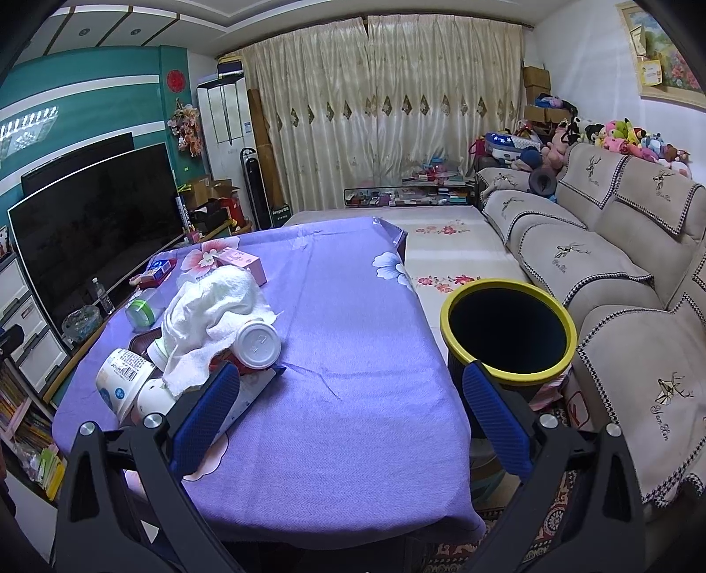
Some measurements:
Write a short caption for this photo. A robot gripper faces a cluttered table in a living room with a sofa, a television and a pile of plush toys.
How far into the scene is the towel at x=212, y=308, counting from the camera? I'd estimate 25.6 cm.
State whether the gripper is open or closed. The gripper is open.
Seen from the camera, which is farther off, the white cup at x=258, y=343 or point x=271, y=124? Point x=271, y=124, by depth.
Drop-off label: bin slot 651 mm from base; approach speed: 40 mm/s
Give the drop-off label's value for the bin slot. 651 mm from base
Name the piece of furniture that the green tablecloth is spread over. A table, but the cloth is purple.
Distance from camera: which is greater, point x=549, y=273 or point x=367, y=176? Point x=367, y=176 lies farther out.
I'd like to know which is nearer the camera: the cloth at x=353, y=352 or point x=142, y=210. The cloth at x=353, y=352, it seems.
